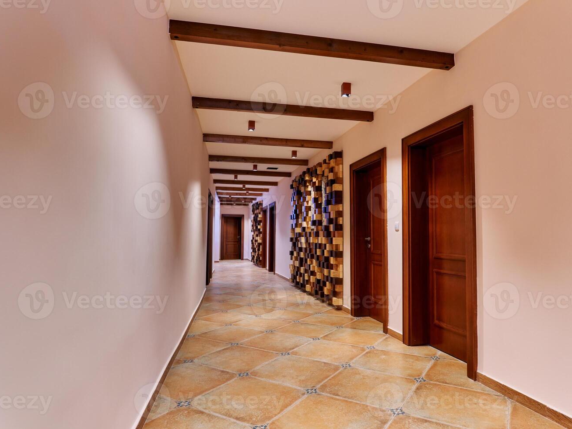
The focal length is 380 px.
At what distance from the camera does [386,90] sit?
380 cm

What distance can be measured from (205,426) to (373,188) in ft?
11.3

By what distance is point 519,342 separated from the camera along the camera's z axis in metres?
2.35

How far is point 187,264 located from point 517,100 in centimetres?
333

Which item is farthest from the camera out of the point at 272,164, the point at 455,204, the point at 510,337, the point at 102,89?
the point at 272,164

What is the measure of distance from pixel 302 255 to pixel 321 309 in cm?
170

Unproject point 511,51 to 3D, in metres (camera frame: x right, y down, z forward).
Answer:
(1.48, -1.07, 2.43)

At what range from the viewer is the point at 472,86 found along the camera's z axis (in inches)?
110

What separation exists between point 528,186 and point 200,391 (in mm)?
2523

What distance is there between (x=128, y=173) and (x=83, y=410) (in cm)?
98

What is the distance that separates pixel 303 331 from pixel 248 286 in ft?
12.8

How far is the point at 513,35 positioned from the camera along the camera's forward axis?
7.93 feet

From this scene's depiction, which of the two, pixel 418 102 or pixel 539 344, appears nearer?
pixel 539 344

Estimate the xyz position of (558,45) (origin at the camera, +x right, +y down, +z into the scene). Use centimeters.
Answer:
(156, -97, 211)

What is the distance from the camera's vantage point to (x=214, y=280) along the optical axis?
899cm

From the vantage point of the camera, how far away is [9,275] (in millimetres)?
888

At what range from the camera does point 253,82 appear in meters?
3.65

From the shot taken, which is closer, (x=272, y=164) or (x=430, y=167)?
(x=430, y=167)

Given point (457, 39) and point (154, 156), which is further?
point (457, 39)

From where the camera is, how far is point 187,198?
3.97 meters

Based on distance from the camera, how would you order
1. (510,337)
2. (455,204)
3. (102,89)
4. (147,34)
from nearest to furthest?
(102,89)
(147,34)
(510,337)
(455,204)

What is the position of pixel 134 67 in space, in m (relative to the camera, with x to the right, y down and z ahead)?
(-0.72, -0.69, 1.81)

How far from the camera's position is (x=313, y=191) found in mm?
6281
